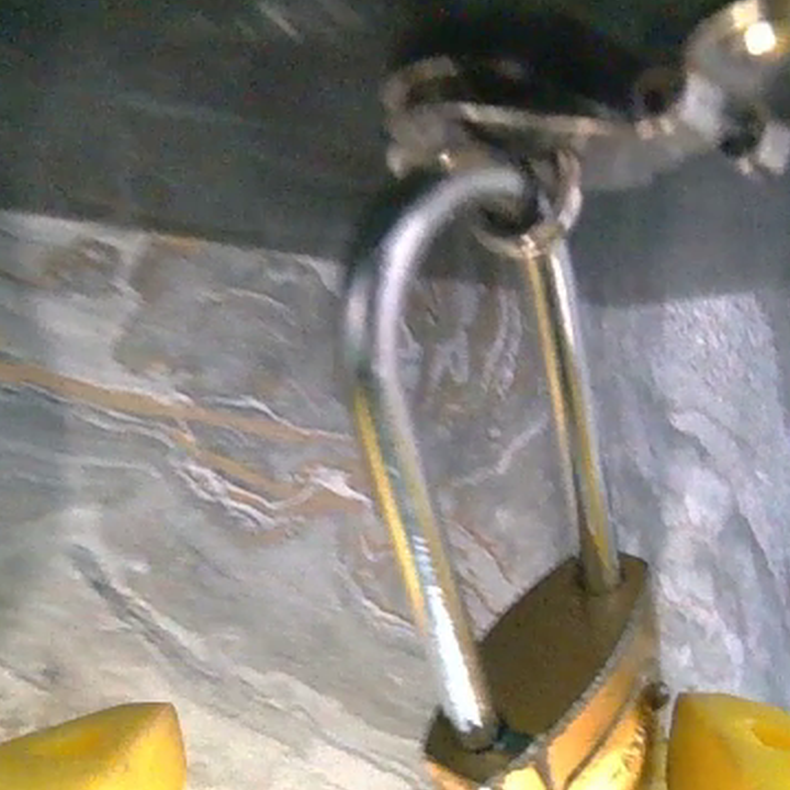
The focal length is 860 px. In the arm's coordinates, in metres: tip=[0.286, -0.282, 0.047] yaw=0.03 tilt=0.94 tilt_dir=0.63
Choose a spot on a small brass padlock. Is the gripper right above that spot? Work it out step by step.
Small brass padlock: pixel (556, 747)
Where the gripper would land: (247, 693)
Error right in the picture ≈ -0.001 m
Error up in the picture ≈ 0.004 m
Picture right, in the arm's axes = (cos(yaw), sin(yaw)) = (cos(0.03), sin(0.03)) = (1.000, 0.030)
Picture up, in the arm's axes = (-sin(yaw), cos(yaw)) = (-0.030, 1.000)
Move = error right * picture right + error up * picture up = -0.001 * (1.000, 0.030) + 0.004 * (-0.030, 1.000) = (-0.001, 0.004) m
Target = tip + move = (0.286, -0.282) + (-0.001, 0.004) = (0.285, -0.278) m
Distance to move = sqrt((-0.001)^2 + 0.004^2) = 0.004 m
Lined up (within 0.02 m)? 0.004 < 0.02, so yes
